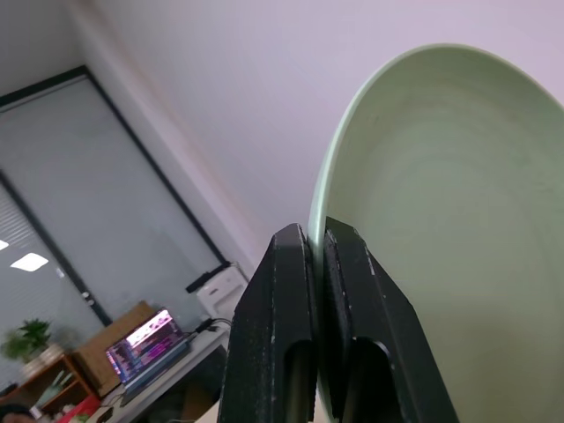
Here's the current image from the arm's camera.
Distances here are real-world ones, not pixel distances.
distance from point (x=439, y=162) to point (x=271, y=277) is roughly 10.1 centimeters
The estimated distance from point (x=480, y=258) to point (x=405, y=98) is 7.1 centimeters.
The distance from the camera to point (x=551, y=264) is 15.2 centimeters.
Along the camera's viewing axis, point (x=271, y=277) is 6.9 centimeters out.
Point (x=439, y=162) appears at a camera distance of 13.9 centimeters.
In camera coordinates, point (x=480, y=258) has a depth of 14.0 centimeters.
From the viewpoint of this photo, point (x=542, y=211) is 15.9 centimeters away.
